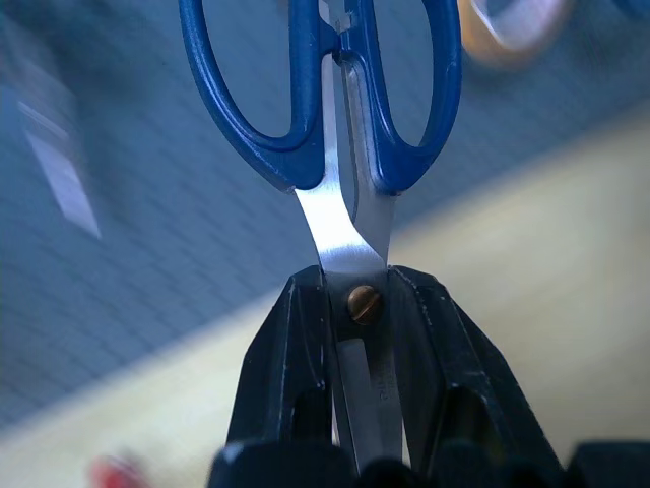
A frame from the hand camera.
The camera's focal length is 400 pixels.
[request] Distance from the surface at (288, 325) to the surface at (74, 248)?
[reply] 251 millimetres.
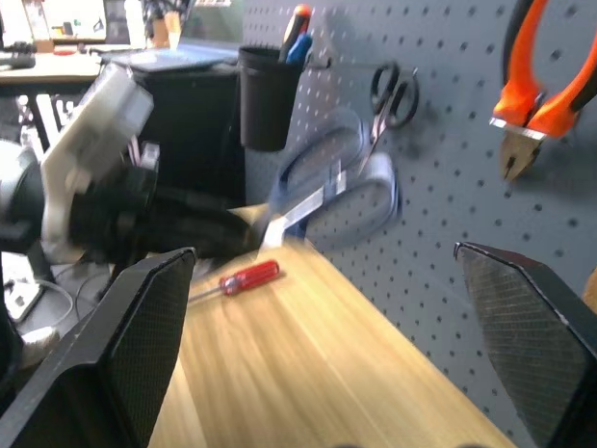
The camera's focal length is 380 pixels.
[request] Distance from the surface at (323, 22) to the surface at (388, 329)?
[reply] 374 millimetres.
